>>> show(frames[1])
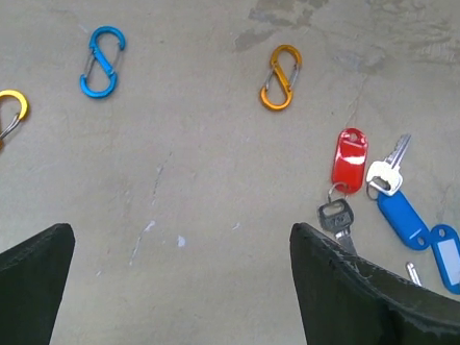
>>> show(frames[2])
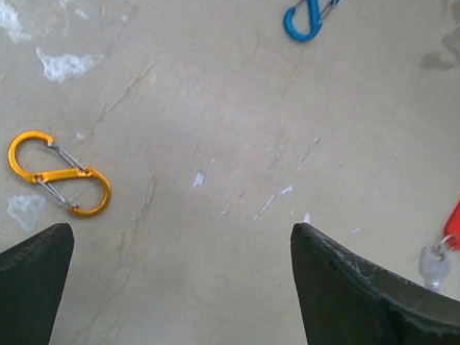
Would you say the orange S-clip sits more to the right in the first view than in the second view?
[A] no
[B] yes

[B]

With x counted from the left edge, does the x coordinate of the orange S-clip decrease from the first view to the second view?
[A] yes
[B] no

[A]

